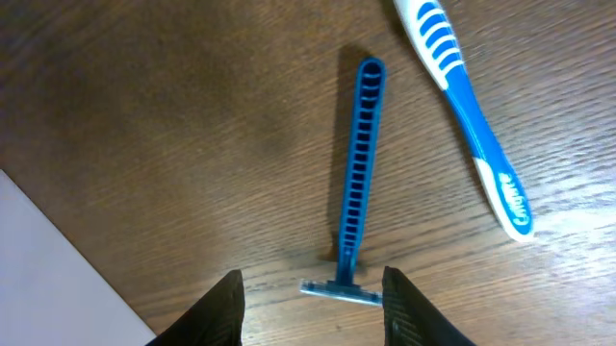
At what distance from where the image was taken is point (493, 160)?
0.122m

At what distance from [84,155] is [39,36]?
6.0 cm

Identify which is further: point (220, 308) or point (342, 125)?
point (342, 125)

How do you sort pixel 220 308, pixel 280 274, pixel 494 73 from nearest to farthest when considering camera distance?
pixel 220 308 < pixel 494 73 < pixel 280 274

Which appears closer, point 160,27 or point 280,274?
point 160,27

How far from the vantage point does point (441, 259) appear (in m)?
0.154

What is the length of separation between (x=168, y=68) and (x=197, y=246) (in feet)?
0.320

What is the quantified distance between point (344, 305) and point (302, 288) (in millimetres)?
32

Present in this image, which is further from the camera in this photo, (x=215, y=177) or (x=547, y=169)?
(x=215, y=177)

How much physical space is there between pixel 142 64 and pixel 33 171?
103 millimetres

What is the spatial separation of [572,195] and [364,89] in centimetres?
10.0

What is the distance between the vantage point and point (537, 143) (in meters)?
0.127

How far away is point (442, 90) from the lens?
12.6cm

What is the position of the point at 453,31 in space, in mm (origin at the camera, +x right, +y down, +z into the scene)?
(56, -53, 118)

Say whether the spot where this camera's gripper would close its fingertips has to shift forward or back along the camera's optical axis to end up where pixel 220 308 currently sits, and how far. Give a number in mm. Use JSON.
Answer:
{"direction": "back", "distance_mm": 21}

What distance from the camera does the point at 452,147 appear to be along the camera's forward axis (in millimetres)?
133

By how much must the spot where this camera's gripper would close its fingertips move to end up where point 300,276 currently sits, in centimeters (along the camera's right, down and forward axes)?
(-0.2, 2.3, 7.8)

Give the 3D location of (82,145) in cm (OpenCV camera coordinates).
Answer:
(-12.1, -1.4, 16.8)

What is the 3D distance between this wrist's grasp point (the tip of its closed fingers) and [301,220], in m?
0.066

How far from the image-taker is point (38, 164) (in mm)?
178

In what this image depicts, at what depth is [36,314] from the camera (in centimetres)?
16.3

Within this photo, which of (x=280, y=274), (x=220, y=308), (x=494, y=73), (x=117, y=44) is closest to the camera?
(x=220, y=308)

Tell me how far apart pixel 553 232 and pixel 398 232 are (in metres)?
0.067

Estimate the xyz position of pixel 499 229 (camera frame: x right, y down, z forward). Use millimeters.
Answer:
(89, 26, 143)

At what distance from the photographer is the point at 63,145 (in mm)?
170

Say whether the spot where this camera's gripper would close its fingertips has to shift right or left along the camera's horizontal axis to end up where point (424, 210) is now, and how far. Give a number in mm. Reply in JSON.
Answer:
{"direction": "right", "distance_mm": 56}

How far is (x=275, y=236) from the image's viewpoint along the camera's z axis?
16.7cm
